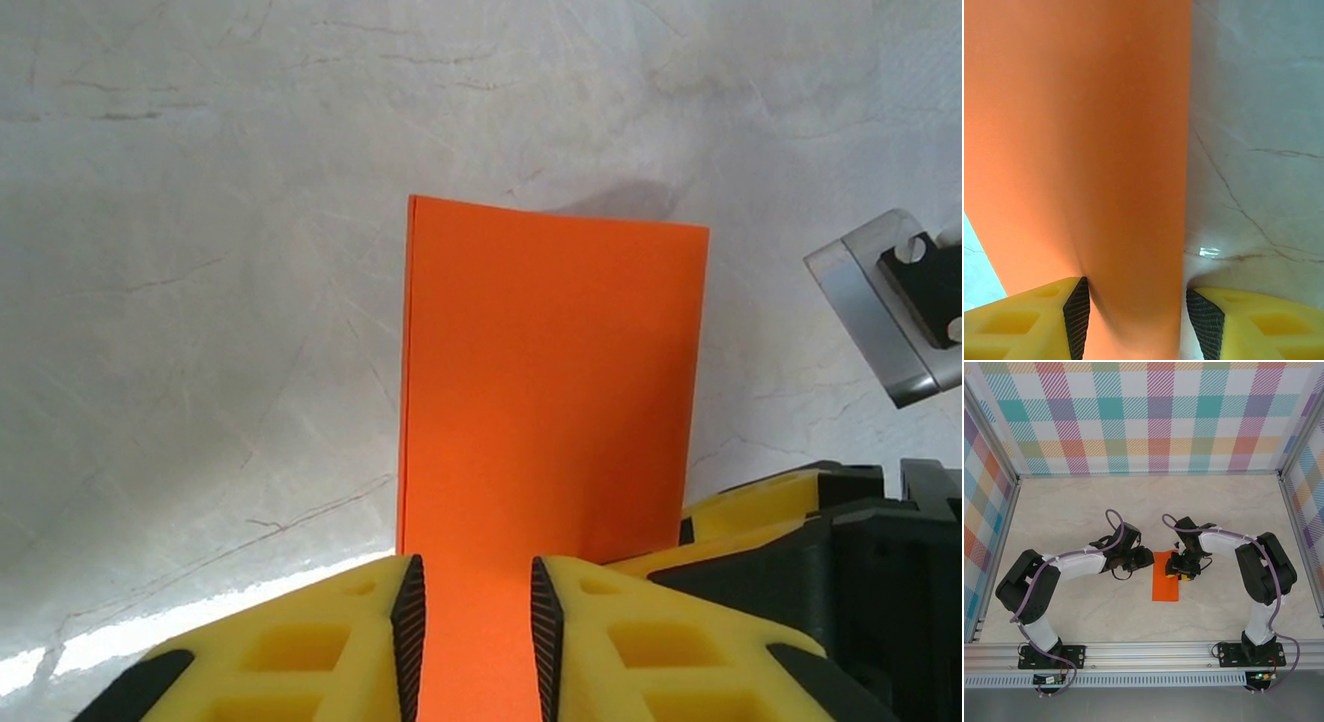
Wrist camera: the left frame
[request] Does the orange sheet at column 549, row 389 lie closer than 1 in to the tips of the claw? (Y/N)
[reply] N.
